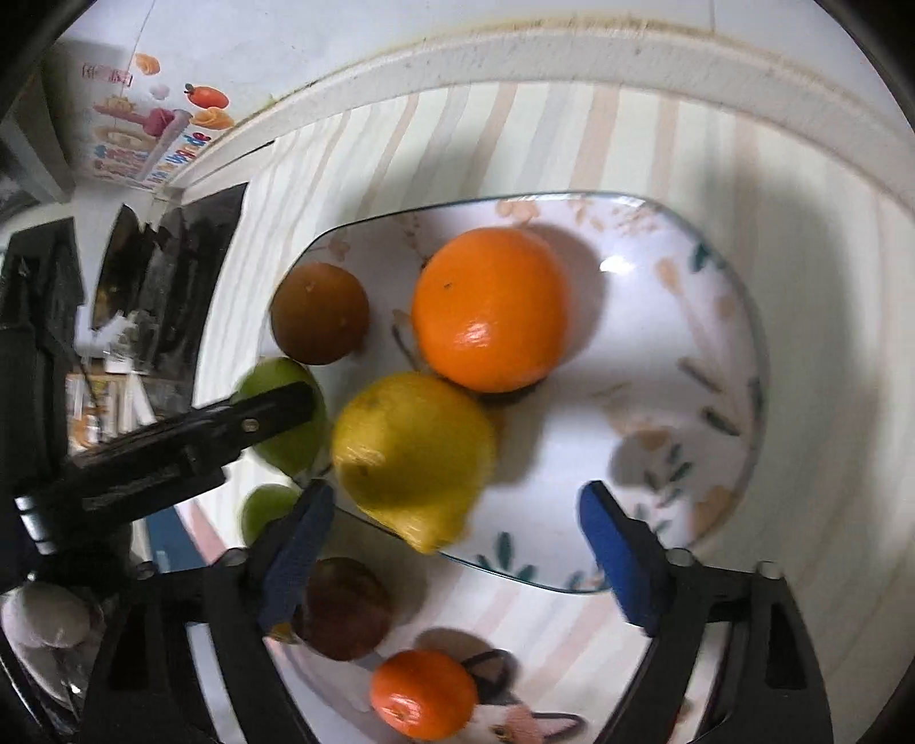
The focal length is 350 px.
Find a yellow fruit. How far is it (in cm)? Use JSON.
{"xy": [411, 445], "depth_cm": 11.1}
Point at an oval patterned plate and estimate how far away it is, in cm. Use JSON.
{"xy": [652, 404], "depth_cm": 11.5}
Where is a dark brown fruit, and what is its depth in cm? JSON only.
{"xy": [319, 308], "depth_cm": 14.1}
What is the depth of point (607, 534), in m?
0.084
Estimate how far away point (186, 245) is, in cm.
32.5
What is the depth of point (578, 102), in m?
0.133
